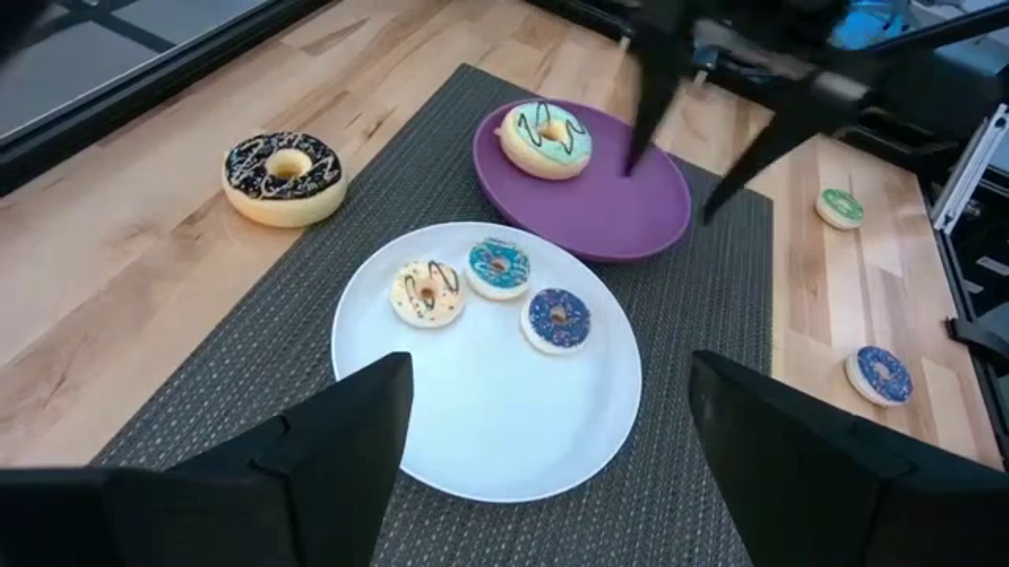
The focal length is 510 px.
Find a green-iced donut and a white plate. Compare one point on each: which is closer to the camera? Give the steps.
Green-iced donut: pixel (546, 137), depth ~ 44.5 cm
White plate: pixel (472, 411), depth ~ 30.9 cm
Compare the depths: 30.9 < 44.5
Answer: white plate
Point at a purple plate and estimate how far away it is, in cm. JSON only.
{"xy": [632, 221], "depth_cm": 44.8}
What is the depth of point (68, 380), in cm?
26.8
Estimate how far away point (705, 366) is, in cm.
9.9
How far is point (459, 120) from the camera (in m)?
0.484
